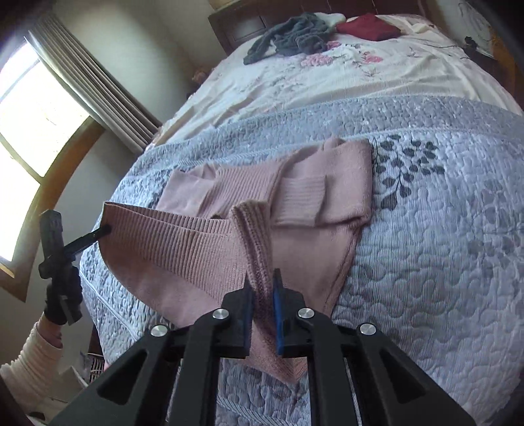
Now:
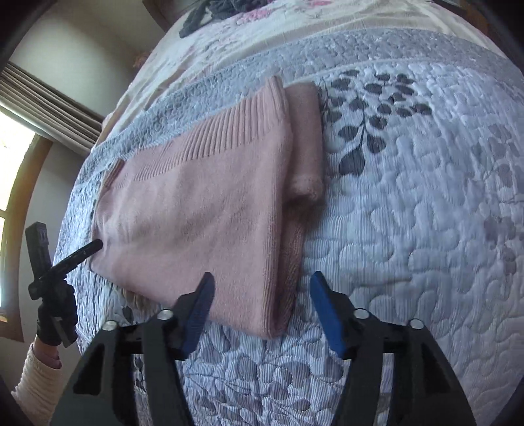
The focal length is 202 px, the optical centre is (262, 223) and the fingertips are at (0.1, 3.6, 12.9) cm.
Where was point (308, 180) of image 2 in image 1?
[363, 207]
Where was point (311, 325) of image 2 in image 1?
[356, 297]
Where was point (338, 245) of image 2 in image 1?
[377, 249]
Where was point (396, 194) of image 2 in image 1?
[413, 223]
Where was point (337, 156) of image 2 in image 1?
[380, 197]
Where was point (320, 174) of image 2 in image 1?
[370, 206]
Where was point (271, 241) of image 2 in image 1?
[335, 241]
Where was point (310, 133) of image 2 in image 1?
[365, 178]
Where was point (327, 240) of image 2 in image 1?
[371, 245]
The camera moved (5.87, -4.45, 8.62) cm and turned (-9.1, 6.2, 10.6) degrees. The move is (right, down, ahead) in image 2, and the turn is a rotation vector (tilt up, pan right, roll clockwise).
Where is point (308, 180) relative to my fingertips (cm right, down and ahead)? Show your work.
In image 1: (363, 207)
Lens distortion: too large to triangulate
Estimated depth ≈ 15.5 cm
Right of the camera ≈ 3.7 cm
Down from the camera ≈ -3.4 cm
Offset = (right, down, depth) - fingertips = (3.7, -3.4, 15.5) - (0.1, 3.6, 12.9) = (3.6, -7.0, 2.6) cm
Between the fingers? no
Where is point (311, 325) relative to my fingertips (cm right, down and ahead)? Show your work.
In image 1: (356, 297)
Lens distortion: noticeable, but triangulation still works here
Corrected for the turn = (356, 297) rotated by (9.1, -6.2, -10.6) degrees = (336, 245)
Disparity in y = 245 - 325 = -80 px
Pixels from centre = 245 - 223 = 22 px
Depth = (focal length · move down - pixels from centre · move ahead) / disparity = (202 · (-4.45) - 22 · 8.62) / (-80) = (-898.9 - 189.64) / (-80) = -1088.54 / (-80) = 13.6 cm
Right of the camera ≈ 3.8 cm
Down from the camera ≈ 7.7 cm
Offset = (right, down, depth) - fingertips = (3.8, 7.7, 13.6) - (0.1, 3.6, 12.9) = (3.7, 4.1, 0.7) cm
Between the fingers? no
